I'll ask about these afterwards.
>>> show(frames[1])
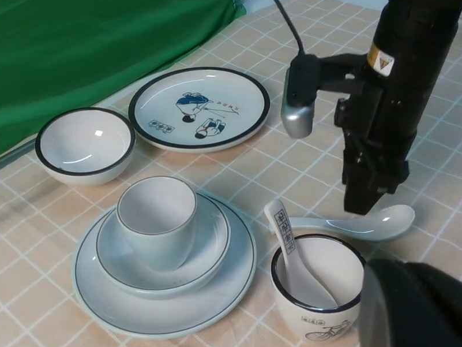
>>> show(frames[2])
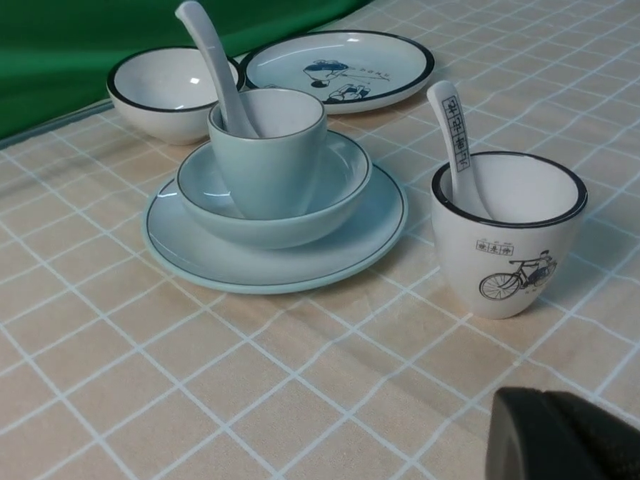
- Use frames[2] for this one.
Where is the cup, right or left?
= right
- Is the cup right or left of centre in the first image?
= left
